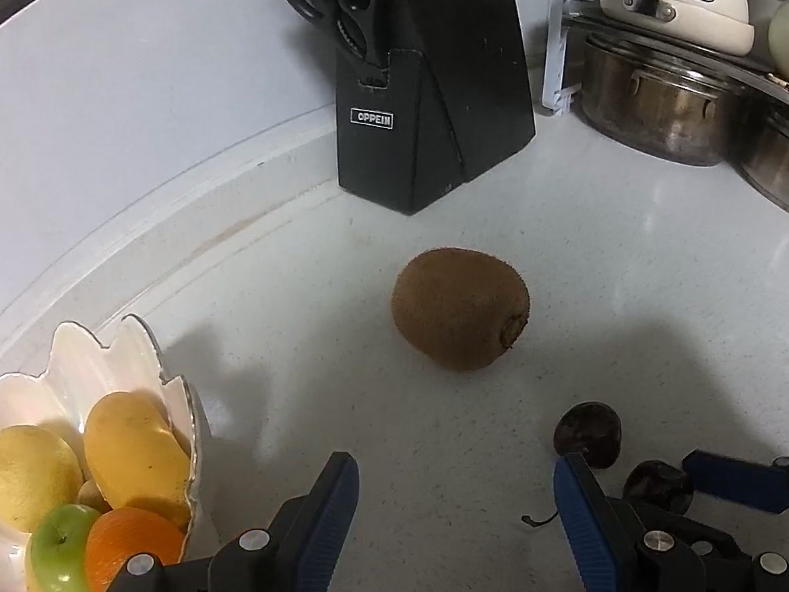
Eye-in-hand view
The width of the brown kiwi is 0.060 metres.
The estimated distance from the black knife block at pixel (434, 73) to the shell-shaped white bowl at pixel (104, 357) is 0.243 metres.
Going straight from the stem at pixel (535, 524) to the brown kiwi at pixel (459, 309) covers 0.093 metres.
